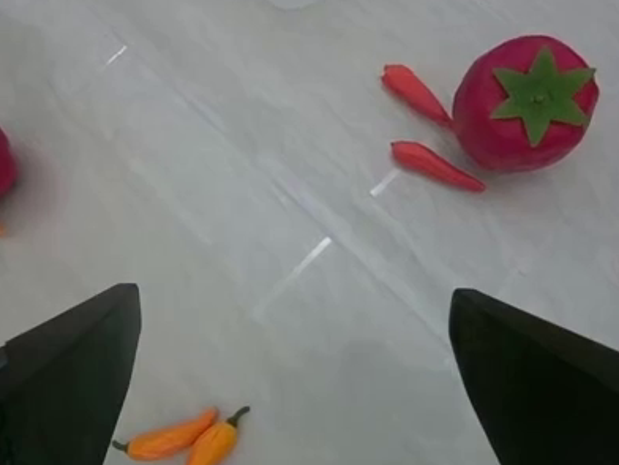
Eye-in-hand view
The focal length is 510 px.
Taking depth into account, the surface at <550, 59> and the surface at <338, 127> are 4.7 inches apart.
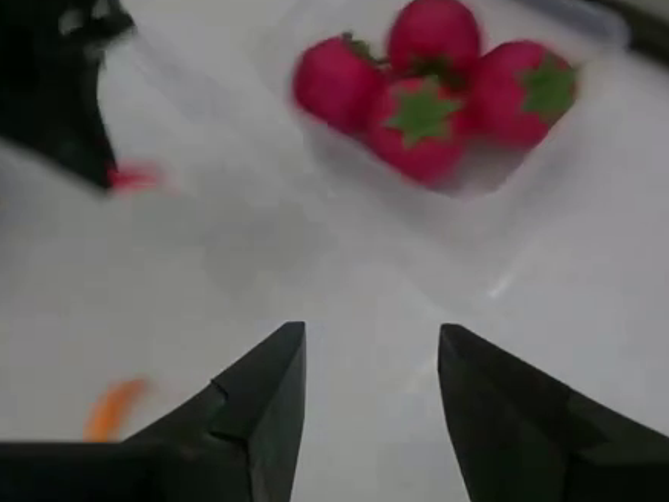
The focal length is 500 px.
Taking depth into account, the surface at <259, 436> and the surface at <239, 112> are 15.5 inches apart.
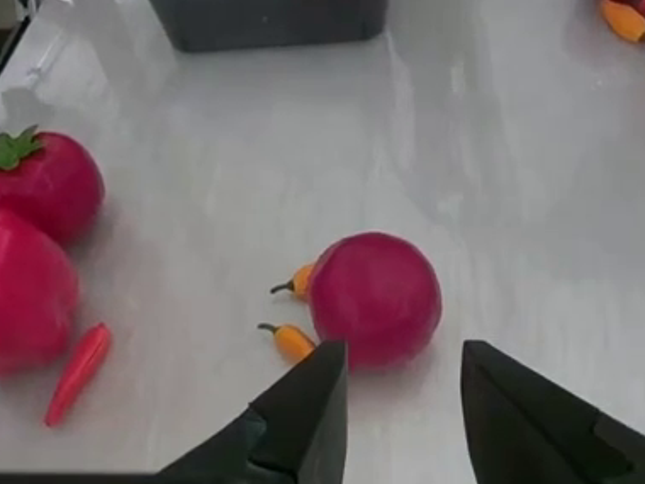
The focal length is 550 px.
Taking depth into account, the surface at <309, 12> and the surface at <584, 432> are 16.2 inches apart.
